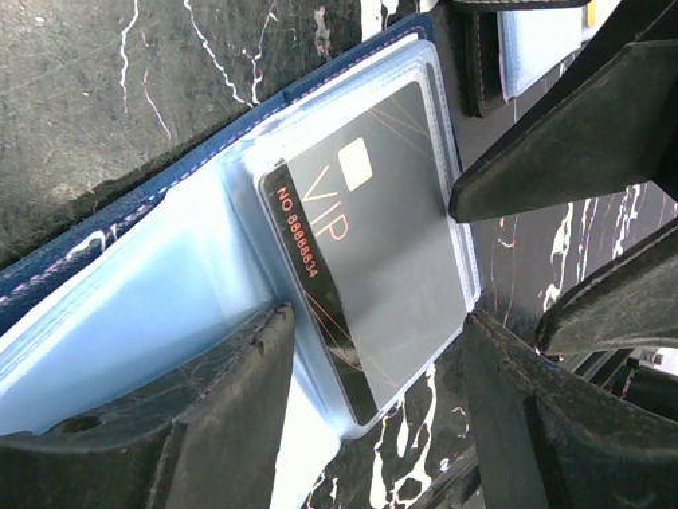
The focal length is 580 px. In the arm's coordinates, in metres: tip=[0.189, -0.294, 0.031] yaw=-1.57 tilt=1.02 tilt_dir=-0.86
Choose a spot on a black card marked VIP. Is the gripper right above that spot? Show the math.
Black card marked VIP: at (375, 247)
Where the gripper would land: (352, 313)
Offset right in the image ≈ 0.009 m
Offset up in the image ≈ 0.016 m
Image right, in the arm's axes = (cos(yaw), sin(yaw)) = (cos(-1.57), sin(-1.57)) = (0.001, -1.000)
Image up, in the arm's axes = (-sin(yaw), cos(yaw)) = (1.000, 0.001)
Move = offset right · image right + offset up · image up = 0.009 · (0.001, -1.000) + 0.016 · (1.000, 0.001) = (0.016, -0.009) m
Goal = tip + move = (0.189, -0.294) + (0.016, -0.009) = (0.205, -0.303) m
Length of the move = √(0.016² + (-0.009)²) = 0.018 m
Lined up (within 0.02 m)? 0.018 < 0.02, so yes
